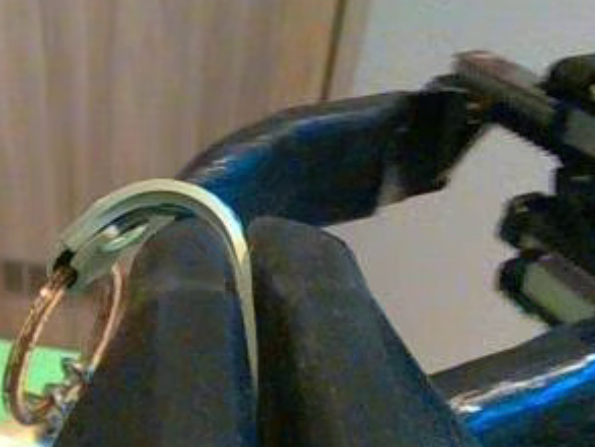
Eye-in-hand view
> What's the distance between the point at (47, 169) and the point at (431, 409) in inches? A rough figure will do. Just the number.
35
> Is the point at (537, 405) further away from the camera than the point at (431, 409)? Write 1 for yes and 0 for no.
1
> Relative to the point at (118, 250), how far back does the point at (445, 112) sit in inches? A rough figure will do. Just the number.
3
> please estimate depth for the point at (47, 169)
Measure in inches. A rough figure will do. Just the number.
36
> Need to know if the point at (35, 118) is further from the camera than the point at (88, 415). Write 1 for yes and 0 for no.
1
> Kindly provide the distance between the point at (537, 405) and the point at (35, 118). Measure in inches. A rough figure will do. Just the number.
33
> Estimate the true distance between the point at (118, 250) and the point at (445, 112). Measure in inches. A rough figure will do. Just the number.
4
